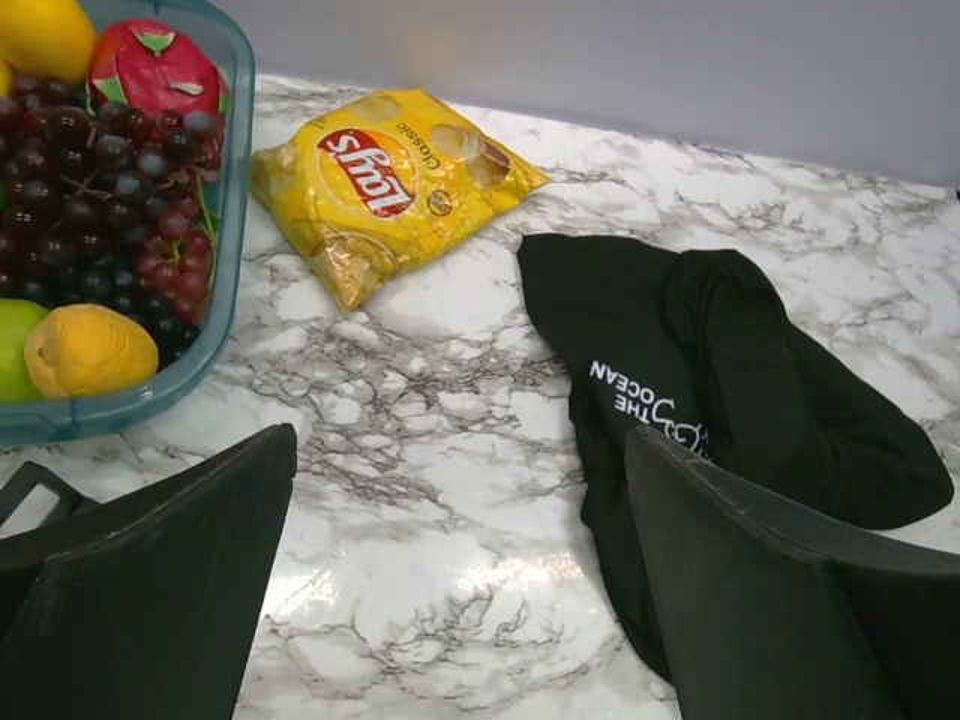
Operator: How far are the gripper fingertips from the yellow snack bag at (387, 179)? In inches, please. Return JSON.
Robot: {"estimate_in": 15.4}
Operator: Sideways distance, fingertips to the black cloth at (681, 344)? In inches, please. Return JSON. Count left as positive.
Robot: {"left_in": -7.3}
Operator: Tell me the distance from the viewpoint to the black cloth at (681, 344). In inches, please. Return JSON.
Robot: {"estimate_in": 20.8}
